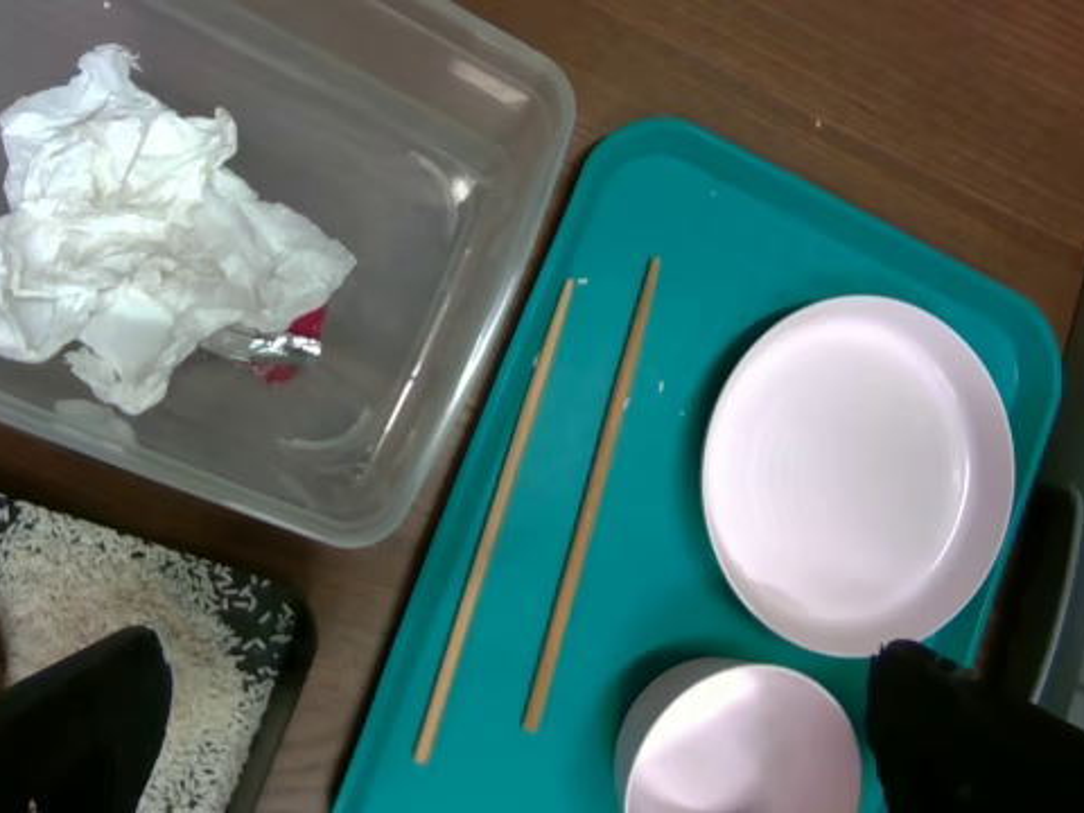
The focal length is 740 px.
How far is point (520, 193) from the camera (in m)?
0.280
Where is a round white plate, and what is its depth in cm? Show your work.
Location: (859, 477)
Edges: (858, 296), (858, 656)
Size in pixels = 656 - 296 = 360 px
True size ≈ 18.7 cm
Depth = focal length * true size / size in pixels = 740 * 18.7 / 360 = 38.4 cm
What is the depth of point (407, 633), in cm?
34.0
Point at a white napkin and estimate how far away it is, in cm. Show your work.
Location: (141, 256)
Edges: (0, 115), (199, 340)
Size in pixels = sqrt((199 - 0)^2 + (340 - 115)^2) = 300 px
True size ≈ 11.4 cm
Depth = focal length * true size / size in pixels = 740 * 11.4 / 300 = 28.1 cm
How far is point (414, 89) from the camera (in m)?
0.333
